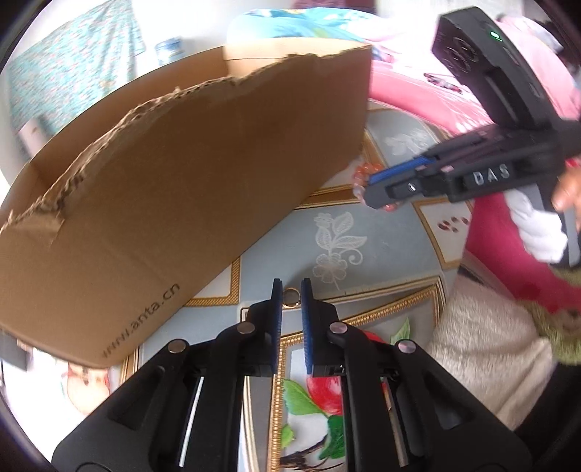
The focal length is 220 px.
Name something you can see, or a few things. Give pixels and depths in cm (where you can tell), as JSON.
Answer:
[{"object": "patterned tablecloth", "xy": [381, 240], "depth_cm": 15.0}, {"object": "torn-edged open cardboard box", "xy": [182, 174], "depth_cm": 8.2}, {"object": "bracelet", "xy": [367, 169]}]

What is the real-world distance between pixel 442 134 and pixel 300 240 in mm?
220

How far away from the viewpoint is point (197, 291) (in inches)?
5.19

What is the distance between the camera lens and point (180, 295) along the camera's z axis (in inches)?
4.73

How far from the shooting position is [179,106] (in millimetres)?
63

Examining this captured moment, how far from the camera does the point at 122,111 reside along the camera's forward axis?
17.9cm

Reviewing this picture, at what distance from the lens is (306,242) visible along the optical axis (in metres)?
0.15

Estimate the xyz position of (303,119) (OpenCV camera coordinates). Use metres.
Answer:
(0.006, -0.065, 0.119)

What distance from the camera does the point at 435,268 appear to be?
0.436ft

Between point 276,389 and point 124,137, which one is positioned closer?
point 124,137

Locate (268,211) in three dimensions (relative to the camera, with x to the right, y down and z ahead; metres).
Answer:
(-0.016, -0.013, 0.146)

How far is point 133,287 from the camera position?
8.8cm

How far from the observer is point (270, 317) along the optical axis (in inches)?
3.47

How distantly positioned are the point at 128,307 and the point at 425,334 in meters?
0.17

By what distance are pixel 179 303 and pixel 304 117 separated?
137mm

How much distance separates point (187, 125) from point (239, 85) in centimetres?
2.7

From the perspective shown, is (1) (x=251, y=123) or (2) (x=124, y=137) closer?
(2) (x=124, y=137)

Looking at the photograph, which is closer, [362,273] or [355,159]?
[362,273]
